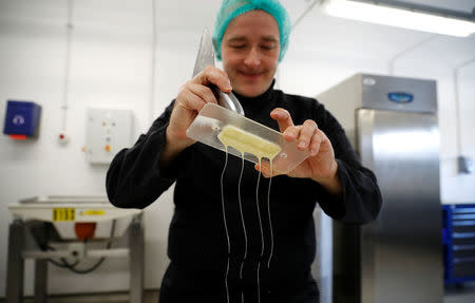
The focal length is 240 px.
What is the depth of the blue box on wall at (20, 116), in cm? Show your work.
Endpoints: (24, 100), (24, 138)
Real span ≈ 29.7 cm
Span in the image = 138 - 100 = 38 px
Depth = focal length * real span / span in the image = 240 * 29.7 / 38 = 187.6 cm
